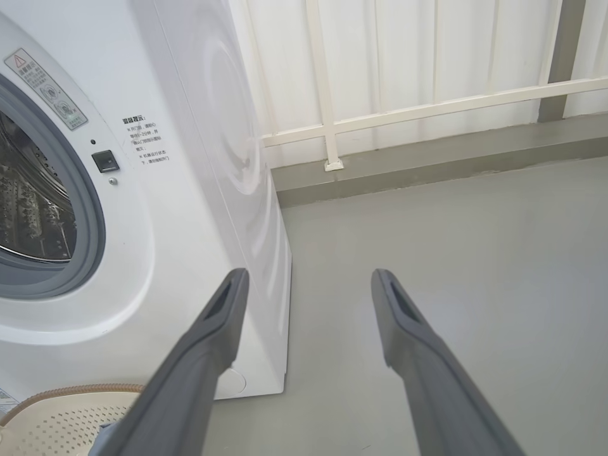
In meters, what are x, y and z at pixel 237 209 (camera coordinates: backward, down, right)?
(-0.429, -0.025, -0.092)

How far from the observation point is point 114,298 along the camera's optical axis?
42.2 cm

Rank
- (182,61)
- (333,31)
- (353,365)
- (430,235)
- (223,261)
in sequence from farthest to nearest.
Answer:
(333,31), (430,235), (353,365), (223,261), (182,61)

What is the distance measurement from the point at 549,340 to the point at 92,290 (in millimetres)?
730

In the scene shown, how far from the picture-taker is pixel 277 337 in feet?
1.767

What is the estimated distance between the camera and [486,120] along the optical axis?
3.725 ft

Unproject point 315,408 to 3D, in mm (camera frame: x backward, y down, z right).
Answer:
(-514, 300, 20)

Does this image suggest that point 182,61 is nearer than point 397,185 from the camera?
Yes

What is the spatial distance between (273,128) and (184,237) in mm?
809

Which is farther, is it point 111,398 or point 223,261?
point 111,398

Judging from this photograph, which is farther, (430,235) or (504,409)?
(430,235)

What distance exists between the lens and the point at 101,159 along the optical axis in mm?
323

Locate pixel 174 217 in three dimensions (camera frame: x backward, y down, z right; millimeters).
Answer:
(-339, -12, -142)

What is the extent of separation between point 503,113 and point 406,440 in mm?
1154

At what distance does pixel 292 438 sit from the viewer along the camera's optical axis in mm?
482

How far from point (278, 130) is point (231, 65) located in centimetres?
62.6

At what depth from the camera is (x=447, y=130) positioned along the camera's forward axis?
1.158 m

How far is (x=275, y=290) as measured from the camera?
0.586 metres

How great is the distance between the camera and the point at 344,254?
833 mm

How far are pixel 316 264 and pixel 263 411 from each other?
0.384 m

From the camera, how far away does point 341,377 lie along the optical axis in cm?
55.0

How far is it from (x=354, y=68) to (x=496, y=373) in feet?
3.000

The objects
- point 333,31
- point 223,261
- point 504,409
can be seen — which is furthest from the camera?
point 333,31
